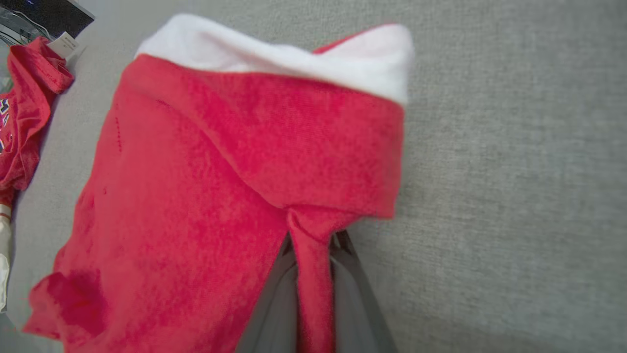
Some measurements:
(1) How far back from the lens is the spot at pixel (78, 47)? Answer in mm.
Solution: 336 mm from the camera.
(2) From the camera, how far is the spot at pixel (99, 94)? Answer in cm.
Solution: The spot at pixel (99, 94) sits about 24.6 cm away.
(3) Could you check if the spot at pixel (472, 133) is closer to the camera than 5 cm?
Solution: No
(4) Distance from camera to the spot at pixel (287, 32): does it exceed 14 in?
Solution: No
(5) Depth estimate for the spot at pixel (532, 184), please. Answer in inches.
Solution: The camera is 3.4 in from the spot at pixel (532, 184).
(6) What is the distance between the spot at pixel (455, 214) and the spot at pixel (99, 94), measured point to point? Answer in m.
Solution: Roughly 0.340 m in a straight line.
